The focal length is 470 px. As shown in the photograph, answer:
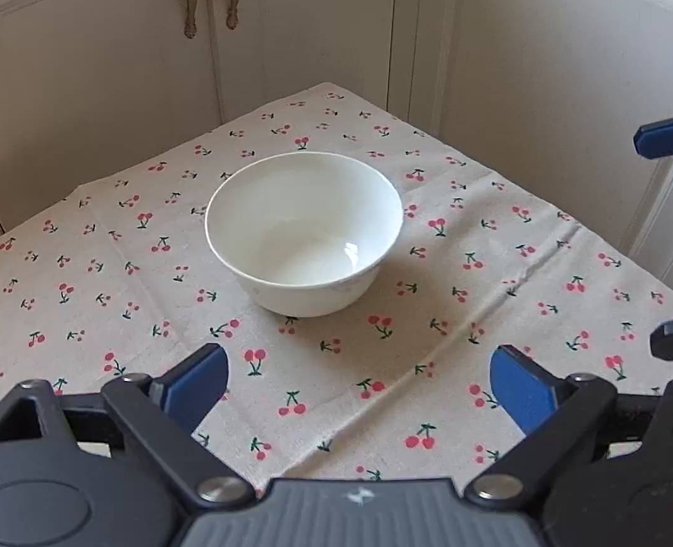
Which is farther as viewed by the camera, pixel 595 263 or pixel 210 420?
pixel 595 263

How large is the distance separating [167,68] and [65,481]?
63.7 cm

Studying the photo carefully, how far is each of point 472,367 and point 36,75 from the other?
564 mm

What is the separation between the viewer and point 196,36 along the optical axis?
57.1 cm

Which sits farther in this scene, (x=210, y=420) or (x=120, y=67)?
(x=120, y=67)

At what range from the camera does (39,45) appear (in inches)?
16.83

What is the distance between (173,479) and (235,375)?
18.8cm

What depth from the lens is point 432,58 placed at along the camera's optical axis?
78.6cm

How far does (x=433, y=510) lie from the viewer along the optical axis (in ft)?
0.17

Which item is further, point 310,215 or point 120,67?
point 120,67

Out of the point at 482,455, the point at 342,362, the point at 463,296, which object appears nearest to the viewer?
the point at 482,455

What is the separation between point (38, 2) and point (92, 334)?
417 millimetres

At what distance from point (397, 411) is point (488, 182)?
0.21 meters

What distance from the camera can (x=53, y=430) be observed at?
0.249ft

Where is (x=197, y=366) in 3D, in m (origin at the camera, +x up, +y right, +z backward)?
(-0.026, -0.039, -0.125)

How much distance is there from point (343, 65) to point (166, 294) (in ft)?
2.12

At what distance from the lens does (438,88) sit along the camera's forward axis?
817 mm

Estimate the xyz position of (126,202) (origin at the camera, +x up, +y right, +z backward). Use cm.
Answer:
(5.4, -16.9, -34.6)

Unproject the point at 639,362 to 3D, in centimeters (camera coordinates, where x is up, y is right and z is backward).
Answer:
(-5.8, 18.4, -24.1)

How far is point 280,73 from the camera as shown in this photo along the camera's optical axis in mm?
706

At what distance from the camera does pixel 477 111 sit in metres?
0.78

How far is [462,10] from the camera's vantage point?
0.68m

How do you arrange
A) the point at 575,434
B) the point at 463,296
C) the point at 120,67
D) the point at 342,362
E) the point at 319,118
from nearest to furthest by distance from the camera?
the point at 575,434, the point at 342,362, the point at 463,296, the point at 319,118, the point at 120,67
